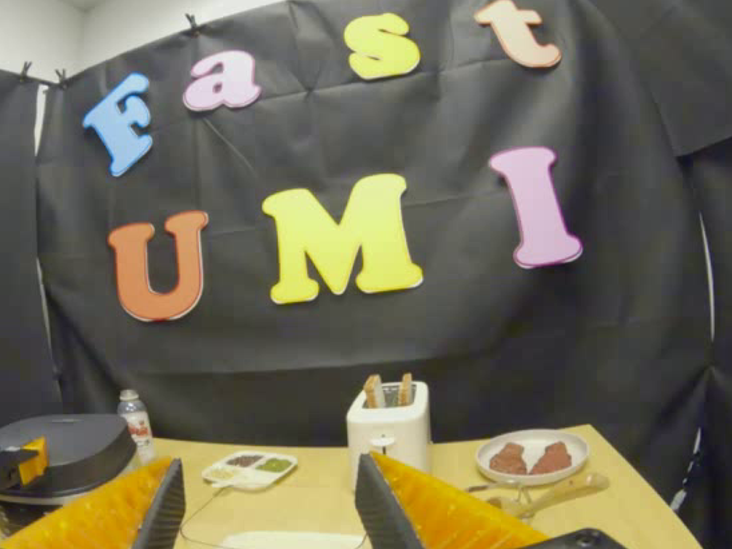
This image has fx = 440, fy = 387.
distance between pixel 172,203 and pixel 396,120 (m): 0.625
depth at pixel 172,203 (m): 1.037
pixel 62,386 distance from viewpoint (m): 0.964
